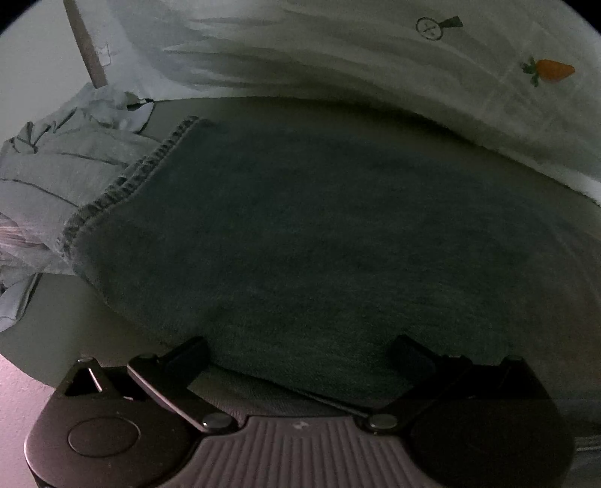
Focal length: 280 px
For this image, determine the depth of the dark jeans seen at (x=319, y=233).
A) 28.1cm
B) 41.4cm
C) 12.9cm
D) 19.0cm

D) 19.0cm

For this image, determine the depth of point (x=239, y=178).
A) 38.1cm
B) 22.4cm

B) 22.4cm

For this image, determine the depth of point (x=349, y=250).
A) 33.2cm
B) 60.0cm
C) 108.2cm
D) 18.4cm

D) 18.4cm

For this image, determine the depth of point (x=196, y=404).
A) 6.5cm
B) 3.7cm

A) 6.5cm

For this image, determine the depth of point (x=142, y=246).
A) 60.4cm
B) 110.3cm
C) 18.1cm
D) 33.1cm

C) 18.1cm

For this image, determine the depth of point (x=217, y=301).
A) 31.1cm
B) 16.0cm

B) 16.0cm

